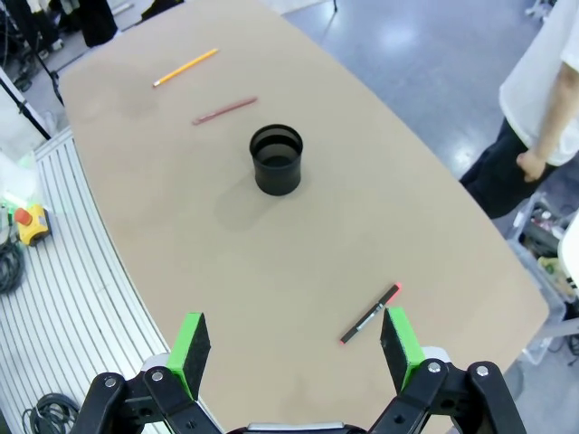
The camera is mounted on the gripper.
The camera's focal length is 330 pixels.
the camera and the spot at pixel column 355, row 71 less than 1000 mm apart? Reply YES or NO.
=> NO.
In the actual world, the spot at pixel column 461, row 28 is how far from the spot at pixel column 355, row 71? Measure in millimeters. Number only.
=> 1316
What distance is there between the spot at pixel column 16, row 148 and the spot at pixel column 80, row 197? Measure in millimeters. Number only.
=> 1372
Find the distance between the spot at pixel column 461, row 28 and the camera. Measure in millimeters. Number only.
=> 2203
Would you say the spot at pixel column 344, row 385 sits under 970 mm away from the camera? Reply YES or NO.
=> YES.
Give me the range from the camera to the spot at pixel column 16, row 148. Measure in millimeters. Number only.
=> 1442
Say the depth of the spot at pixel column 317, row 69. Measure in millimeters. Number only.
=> 682
